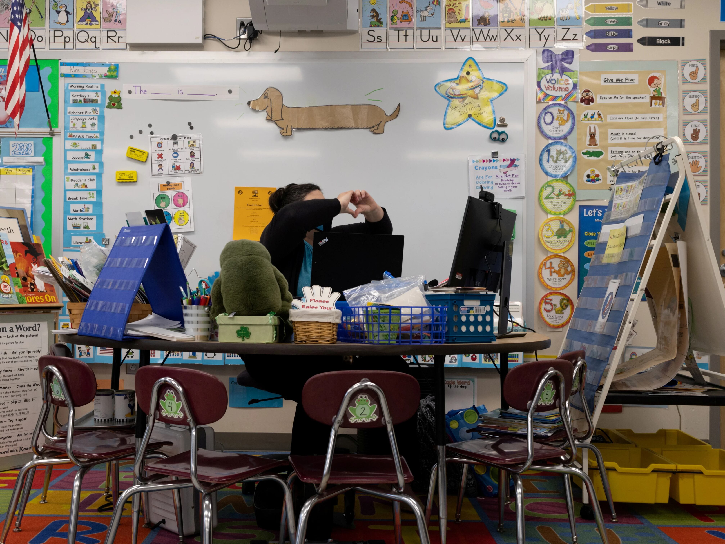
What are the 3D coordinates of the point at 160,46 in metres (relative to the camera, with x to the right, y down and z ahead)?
(-1.18, -1.31, 3.40)

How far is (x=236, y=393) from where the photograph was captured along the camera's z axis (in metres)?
3.35

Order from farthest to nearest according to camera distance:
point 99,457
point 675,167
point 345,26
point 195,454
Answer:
point 345,26, point 675,167, point 99,457, point 195,454

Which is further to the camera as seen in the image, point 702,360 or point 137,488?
point 702,360

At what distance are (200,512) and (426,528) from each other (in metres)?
0.90

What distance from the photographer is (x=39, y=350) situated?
9.56ft

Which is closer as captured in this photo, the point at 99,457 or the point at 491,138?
the point at 99,457

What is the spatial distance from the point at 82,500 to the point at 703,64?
3.82m

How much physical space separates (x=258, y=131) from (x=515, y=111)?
146cm

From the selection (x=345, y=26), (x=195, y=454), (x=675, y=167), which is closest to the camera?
(x=195, y=454)

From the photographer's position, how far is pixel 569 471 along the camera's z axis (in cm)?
184

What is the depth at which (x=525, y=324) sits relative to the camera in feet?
10.9

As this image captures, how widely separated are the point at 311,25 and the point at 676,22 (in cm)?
205

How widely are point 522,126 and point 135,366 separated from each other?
2.61m

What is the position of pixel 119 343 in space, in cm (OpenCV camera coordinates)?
(-71, 21, 170)

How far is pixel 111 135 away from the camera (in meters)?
3.36

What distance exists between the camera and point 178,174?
11.0 ft

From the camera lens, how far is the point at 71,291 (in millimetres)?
1936

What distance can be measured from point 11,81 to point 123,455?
7.68 feet

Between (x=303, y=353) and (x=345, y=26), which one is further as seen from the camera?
(x=345, y=26)

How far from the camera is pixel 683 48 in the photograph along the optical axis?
336 cm

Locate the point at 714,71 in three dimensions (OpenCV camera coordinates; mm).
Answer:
(1941, -1107, 3327)

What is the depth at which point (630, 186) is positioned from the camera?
2.75m
